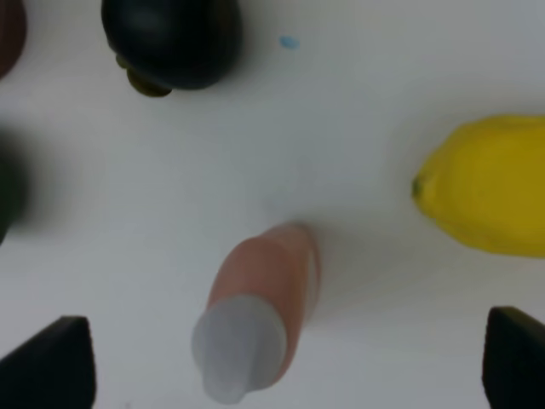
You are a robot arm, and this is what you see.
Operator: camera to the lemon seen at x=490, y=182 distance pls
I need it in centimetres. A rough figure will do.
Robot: 21 cm
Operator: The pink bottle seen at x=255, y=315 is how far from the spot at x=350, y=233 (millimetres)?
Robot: 117 mm
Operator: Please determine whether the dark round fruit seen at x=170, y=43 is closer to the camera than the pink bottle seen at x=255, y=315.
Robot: No
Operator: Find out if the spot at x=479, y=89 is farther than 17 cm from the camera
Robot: Yes
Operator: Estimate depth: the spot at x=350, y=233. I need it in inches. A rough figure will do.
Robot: 10 in
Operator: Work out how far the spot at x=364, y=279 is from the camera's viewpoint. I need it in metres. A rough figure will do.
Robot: 0.27 m
